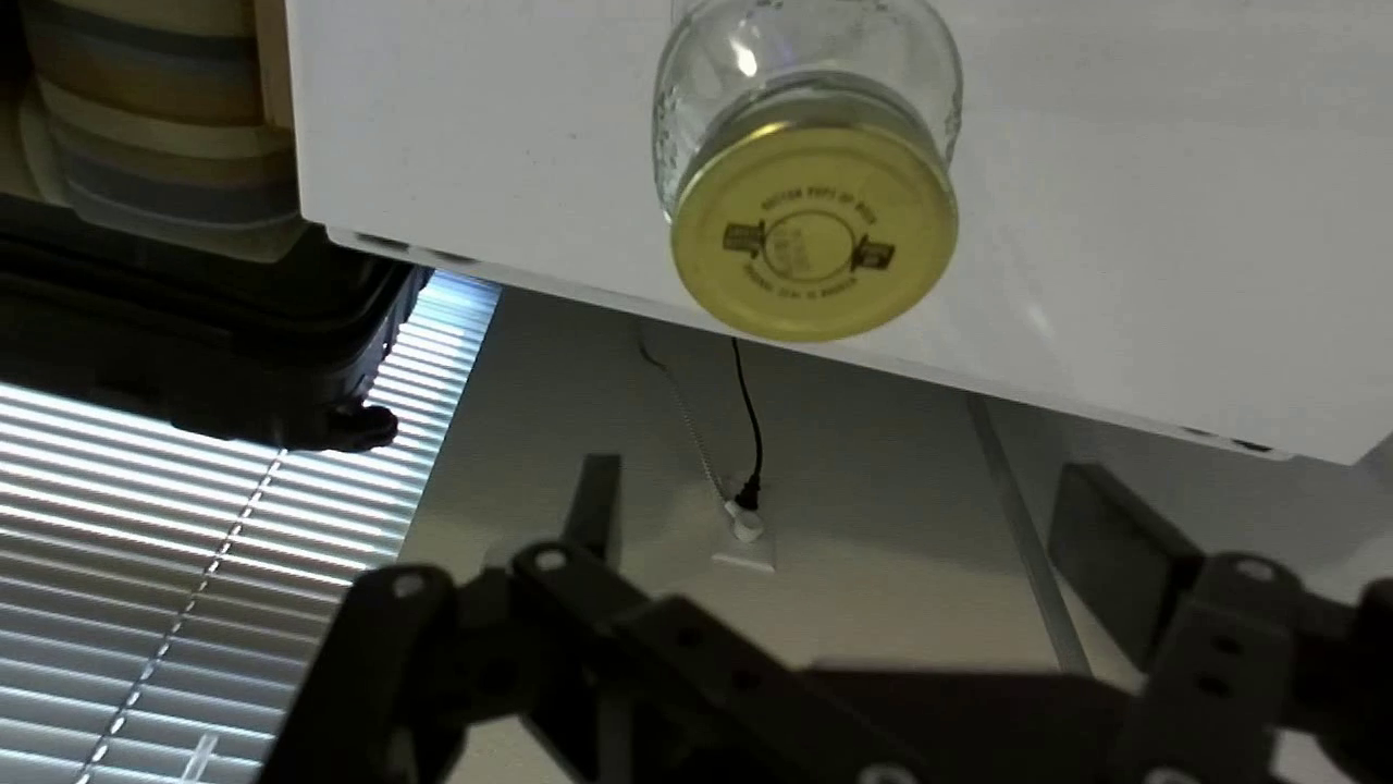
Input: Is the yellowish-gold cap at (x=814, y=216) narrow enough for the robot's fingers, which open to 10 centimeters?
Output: Yep
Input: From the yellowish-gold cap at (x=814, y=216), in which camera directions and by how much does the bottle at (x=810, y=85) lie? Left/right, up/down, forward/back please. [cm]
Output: 0.2 centimeters to the left / 2.7 centimeters up / 0.6 centimeters back
